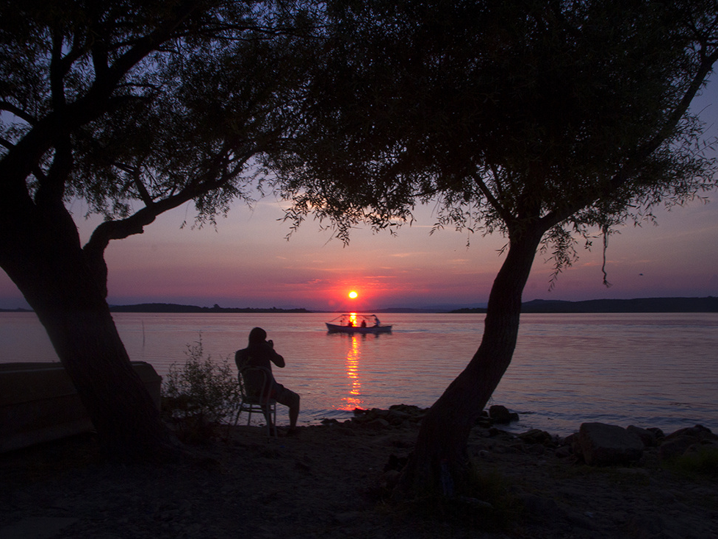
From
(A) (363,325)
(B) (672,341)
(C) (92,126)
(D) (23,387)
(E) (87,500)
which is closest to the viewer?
(E) (87,500)

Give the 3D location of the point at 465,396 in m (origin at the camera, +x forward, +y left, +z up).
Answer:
(4.72, -0.95, -1.13)

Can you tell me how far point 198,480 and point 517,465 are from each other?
13.6 feet

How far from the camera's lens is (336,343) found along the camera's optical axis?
47.5 metres

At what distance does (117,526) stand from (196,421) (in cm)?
218

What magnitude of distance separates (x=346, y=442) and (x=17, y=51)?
6.64 metres

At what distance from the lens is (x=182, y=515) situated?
409cm

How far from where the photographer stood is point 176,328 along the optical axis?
251 feet

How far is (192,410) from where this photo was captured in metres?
6.26

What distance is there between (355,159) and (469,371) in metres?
2.19

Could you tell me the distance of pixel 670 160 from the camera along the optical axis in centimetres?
552

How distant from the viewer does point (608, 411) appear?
1352 cm

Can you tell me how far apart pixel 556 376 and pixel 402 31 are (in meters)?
17.9

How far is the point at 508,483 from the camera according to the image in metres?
5.08

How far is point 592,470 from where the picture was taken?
643 cm

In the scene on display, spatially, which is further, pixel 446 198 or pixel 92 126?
pixel 92 126

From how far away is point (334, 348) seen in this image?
39.2 meters

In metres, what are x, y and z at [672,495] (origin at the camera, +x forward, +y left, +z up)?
(5.31, -3.15, -2.27)

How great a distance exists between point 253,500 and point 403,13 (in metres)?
4.44

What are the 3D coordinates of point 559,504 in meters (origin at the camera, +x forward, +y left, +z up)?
(4.76, -1.80, -2.11)

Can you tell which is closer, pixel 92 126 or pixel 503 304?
pixel 503 304

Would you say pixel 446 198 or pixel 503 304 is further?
pixel 446 198

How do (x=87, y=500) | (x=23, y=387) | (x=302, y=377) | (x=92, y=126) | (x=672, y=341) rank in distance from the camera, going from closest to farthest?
(x=87, y=500)
(x=23, y=387)
(x=92, y=126)
(x=302, y=377)
(x=672, y=341)
